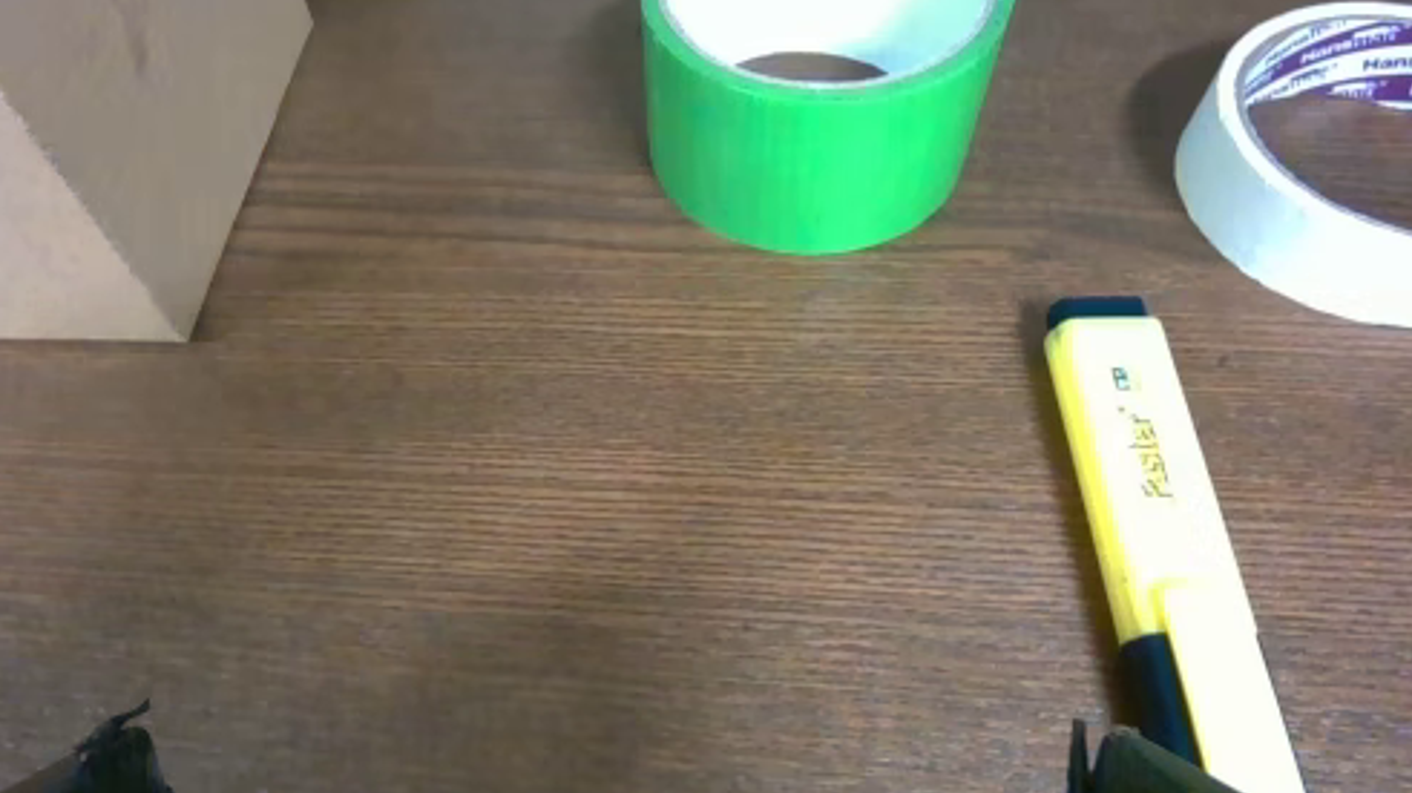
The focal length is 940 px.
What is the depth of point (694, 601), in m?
0.200
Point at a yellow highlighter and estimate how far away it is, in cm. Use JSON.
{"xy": [1194, 668], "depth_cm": 17.1}
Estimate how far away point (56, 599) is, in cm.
20.9
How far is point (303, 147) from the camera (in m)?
0.279
